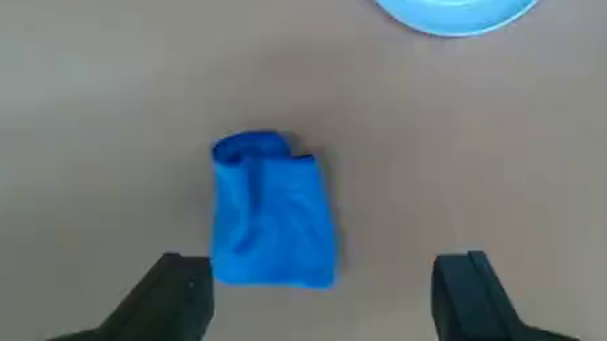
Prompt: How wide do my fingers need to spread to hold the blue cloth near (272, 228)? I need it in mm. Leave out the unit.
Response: 113

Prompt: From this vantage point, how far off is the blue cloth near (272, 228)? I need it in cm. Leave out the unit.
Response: 52

